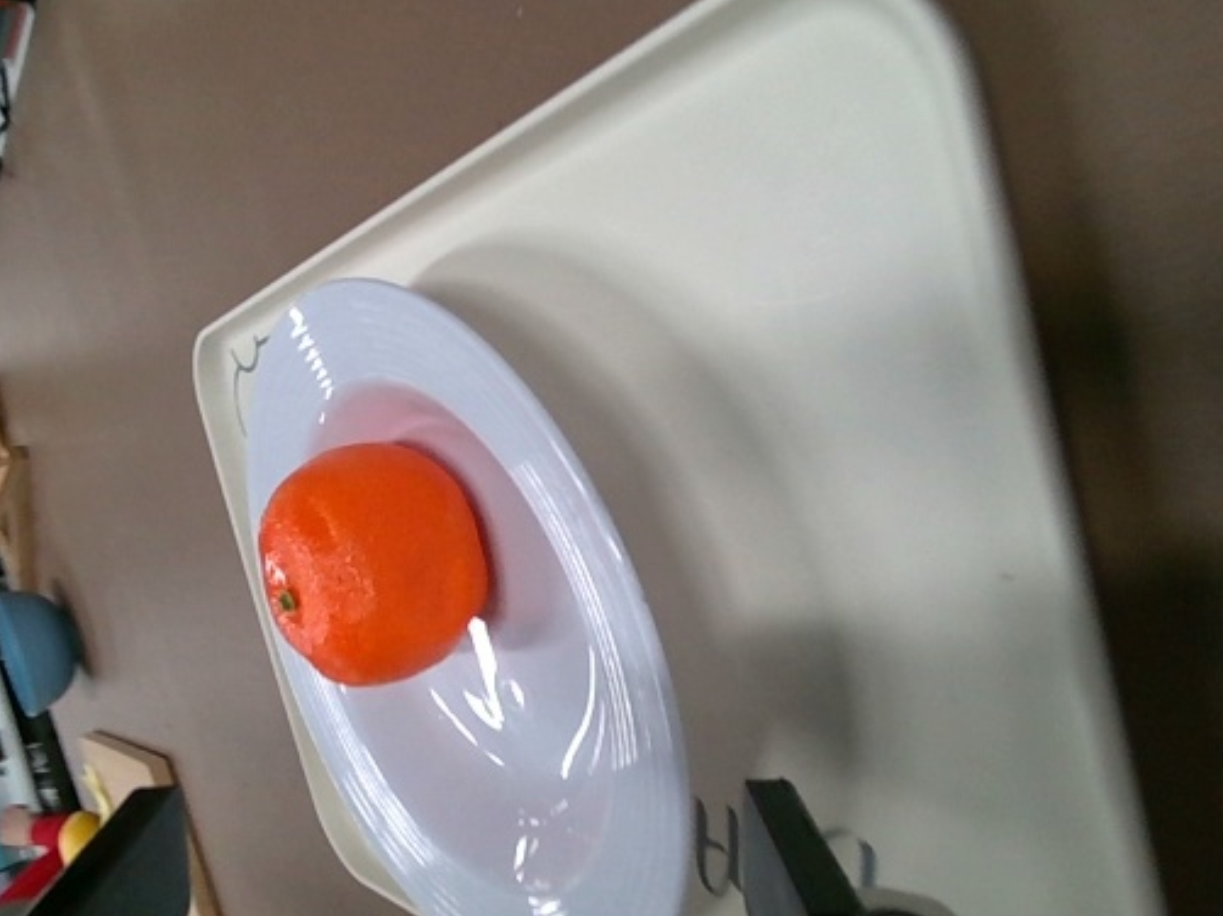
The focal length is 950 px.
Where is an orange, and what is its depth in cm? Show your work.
Location: (369, 532)
Edges: (350, 447), (395, 677)
Size in the image = √((395 − 350)² + (677 − 447)²) = 234 px
Actual size ≈ 6.9 cm
Distance from the camera = focal length × actual size / size in the image = 950 × 6.9 / 234 = 28.0 cm
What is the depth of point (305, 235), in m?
0.354
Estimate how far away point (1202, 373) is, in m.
0.141
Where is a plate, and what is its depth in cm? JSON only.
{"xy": [510, 778], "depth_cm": 32.3}
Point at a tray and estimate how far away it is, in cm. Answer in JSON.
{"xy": [736, 259], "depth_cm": 19.7}
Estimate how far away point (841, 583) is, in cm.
19.8
